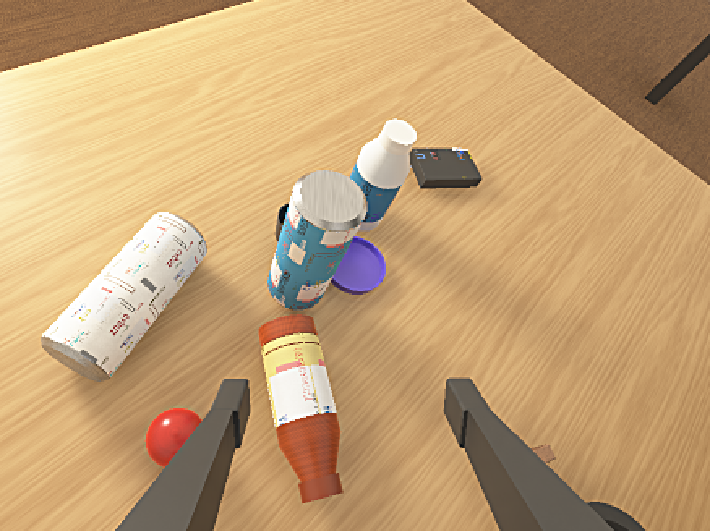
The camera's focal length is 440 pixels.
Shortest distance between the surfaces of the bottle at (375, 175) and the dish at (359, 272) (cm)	1.6
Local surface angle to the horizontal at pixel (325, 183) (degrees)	0
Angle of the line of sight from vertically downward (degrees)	36
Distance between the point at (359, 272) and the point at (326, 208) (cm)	15.1
